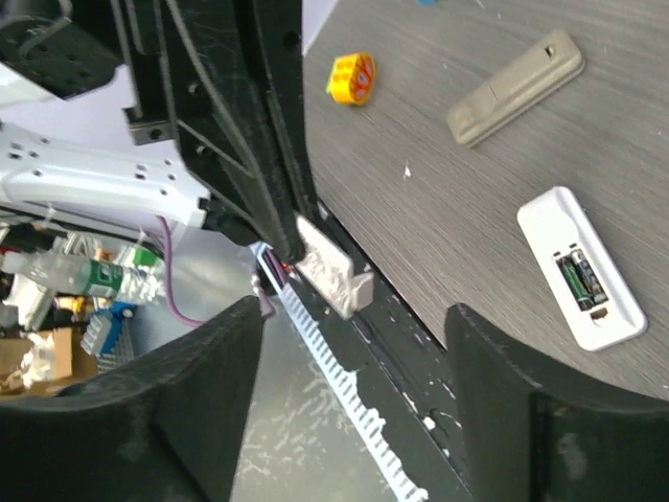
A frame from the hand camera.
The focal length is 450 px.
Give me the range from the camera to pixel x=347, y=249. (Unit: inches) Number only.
21.4
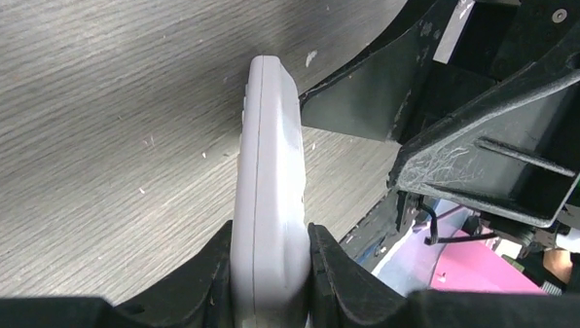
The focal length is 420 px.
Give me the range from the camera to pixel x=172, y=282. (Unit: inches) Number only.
3.4
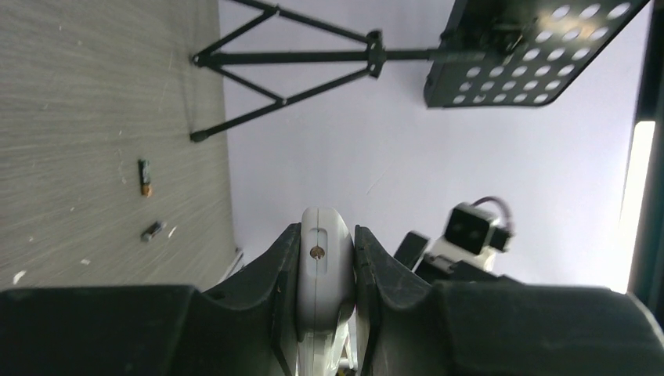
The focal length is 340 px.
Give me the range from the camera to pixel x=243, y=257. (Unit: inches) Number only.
32.3
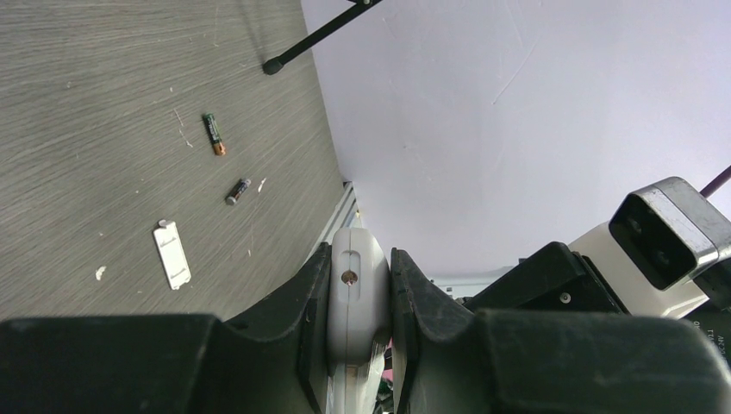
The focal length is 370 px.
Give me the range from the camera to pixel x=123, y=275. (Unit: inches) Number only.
11.0
